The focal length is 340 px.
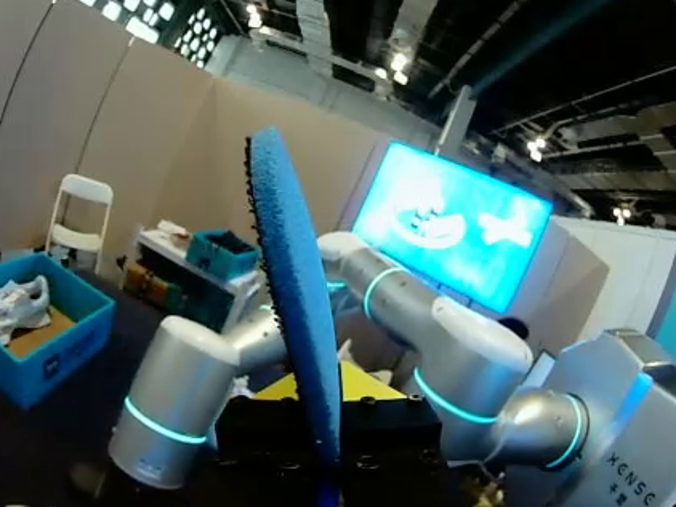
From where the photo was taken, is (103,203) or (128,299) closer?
(128,299)

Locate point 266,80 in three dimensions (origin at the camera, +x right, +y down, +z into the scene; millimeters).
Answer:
(-1614, -3905, 6850)

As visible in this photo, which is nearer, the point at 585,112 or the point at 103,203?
the point at 103,203

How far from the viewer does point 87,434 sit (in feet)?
1.519

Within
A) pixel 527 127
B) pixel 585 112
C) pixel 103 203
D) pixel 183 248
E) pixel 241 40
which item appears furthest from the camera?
pixel 241 40

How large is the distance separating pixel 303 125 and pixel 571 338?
275.7 centimetres

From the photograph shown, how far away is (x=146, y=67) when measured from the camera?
6.445ft

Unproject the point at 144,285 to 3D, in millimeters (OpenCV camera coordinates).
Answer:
(-1140, 204, 1773)

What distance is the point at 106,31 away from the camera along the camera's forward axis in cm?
152.2

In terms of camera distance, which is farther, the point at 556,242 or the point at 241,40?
the point at 241,40

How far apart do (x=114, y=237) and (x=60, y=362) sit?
230.3cm

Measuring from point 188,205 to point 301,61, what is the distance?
5.779 metres

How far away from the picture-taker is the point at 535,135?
6.021 m

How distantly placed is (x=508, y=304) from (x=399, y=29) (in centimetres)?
487.7

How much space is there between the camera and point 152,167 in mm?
2433

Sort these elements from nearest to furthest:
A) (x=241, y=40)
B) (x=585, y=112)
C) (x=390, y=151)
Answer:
(x=390, y=151)
(x=585, y=112)
(x=241, y=40)

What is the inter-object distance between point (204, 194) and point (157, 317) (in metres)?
1.729

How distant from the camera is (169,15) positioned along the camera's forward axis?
16.769ft

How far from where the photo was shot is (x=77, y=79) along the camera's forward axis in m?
1.536

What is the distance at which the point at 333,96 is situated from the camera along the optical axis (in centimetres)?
685.3

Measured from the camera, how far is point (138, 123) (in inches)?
84.34

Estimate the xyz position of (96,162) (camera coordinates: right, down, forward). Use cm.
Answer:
(-179.1, -65.1, 198.5)

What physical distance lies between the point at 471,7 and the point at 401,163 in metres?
3.837
